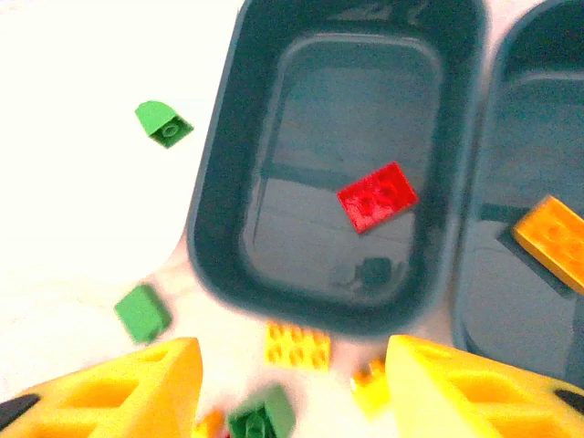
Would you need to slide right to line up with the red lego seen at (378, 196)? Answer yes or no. yes
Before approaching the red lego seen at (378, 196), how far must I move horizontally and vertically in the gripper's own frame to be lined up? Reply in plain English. The alignment correction needed for the red lego seen at (378, 196) in the gripper's frame is 6.2 centimetres right and 2.5 centimetres down.
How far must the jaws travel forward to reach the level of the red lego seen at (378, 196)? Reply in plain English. Measured along the approach axis, the fingertips are short of the red lego seen at (378, 196) by 16.8 centimetres.
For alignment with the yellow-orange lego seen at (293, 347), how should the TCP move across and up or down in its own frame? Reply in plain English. Aligning the claw with the yellow-orange lego seen at (293, 347) in gripper coordinates takes 0.2 centimetres right and 12.4 centimetres down.
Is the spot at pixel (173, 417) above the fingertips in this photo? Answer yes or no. No.
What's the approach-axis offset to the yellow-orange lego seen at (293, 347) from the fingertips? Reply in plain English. To be level with the yellow-orange lego seen at (293, 347), the gripper must still advance 12.3 centimetres.
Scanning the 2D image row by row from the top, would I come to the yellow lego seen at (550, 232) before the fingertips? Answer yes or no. Yes.
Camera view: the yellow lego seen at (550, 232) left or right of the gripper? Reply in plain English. In the photo, the yellow lego seen at (550, 232) is found to the right of the gripper.
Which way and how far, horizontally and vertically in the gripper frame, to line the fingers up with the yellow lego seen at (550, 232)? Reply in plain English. In the gripper's own frame, pointing the fingers straight at the yellow lego seen at (550, 232) calls for a shift of 16.7 centimetres right and 3.6 centimetres down.
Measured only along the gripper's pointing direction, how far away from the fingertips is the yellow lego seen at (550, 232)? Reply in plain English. To be level with the yellow lego seen at (550, 232), the gripper must still advance 13.5 centimetres.
